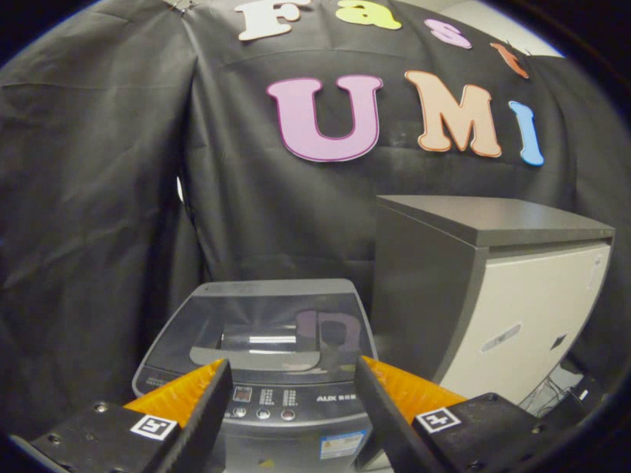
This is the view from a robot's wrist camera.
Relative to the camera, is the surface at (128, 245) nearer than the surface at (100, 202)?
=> no
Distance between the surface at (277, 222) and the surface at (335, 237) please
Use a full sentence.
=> Between the surface at (277, 222) and the surface at (335, 237), the distance is 14.2 centimeters.
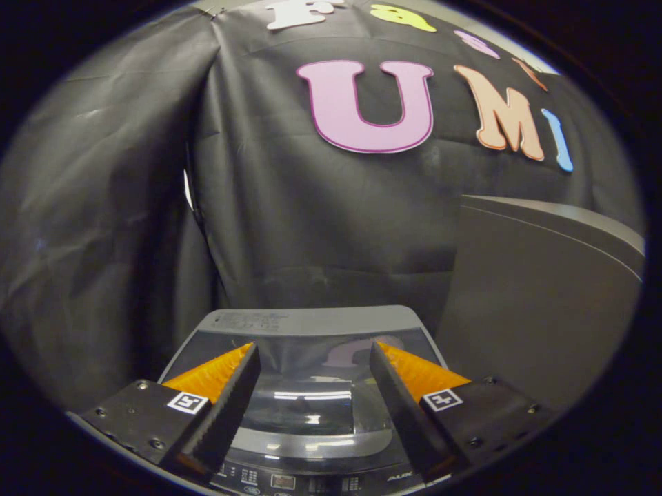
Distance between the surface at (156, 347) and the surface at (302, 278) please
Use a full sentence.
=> Between the surface at (156, 347) and the surface at (302, 278), the distance is 31.3 centimeters.
